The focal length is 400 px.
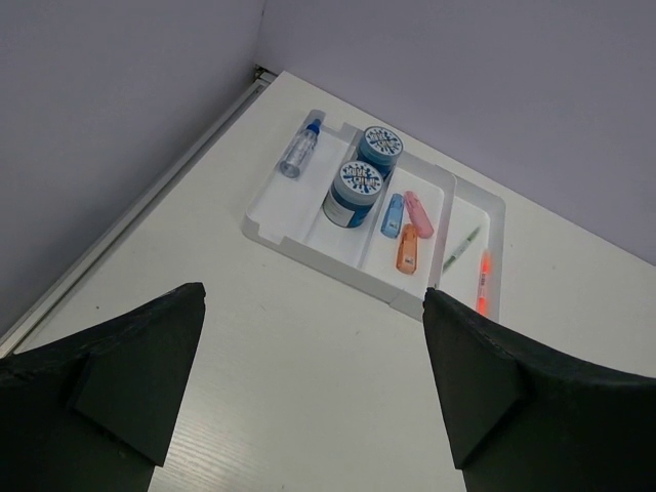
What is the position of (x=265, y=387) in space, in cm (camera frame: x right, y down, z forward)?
(-6.4, 14.3, 41.6)

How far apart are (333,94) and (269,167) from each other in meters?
0.245

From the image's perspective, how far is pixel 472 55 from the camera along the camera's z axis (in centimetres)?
61.2

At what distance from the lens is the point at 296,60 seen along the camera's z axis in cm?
71.6

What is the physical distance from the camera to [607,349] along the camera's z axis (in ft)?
1.973

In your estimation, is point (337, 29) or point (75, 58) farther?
point (337, 29)

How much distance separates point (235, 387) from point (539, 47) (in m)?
0.611

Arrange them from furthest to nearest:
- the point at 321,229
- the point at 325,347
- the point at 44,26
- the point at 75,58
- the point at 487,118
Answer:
the point at 487,118, the point at 321,229, the point at 325,347, the point at 75,58, the point at 44,26

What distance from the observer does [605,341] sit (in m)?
0.608

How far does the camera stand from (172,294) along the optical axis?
12.8cm

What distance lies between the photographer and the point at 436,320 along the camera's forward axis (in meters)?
0.130

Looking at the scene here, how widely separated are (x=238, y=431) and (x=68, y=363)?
34.9cm

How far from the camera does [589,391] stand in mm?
54

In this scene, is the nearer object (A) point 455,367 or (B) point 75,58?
(A) point 455,367

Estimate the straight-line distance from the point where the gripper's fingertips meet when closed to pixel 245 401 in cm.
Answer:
29.7

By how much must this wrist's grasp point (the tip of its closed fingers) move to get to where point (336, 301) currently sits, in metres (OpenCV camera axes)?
(0.017, 0.048, 0.350)

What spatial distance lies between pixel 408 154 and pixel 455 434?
59.2 cm

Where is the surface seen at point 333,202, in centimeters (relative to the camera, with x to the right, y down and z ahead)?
(0.7, -6.3, 54.1)

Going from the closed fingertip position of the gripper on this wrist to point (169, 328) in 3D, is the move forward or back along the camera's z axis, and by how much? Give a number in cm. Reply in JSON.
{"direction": "back", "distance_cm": 3.1}

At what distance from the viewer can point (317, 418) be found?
415mm

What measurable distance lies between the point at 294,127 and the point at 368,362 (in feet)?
1.284

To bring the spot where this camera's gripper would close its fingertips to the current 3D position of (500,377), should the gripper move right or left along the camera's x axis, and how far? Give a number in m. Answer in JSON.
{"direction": "right", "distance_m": 0.041}

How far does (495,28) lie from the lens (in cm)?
57.4

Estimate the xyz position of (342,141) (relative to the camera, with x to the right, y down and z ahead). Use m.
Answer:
(0.025, -0.178, 0.667)

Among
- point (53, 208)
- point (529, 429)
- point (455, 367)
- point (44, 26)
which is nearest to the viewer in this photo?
point (529, 429)

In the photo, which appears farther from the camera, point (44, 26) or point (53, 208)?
point (53, 208)

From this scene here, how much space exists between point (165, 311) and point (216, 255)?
37.5 cm
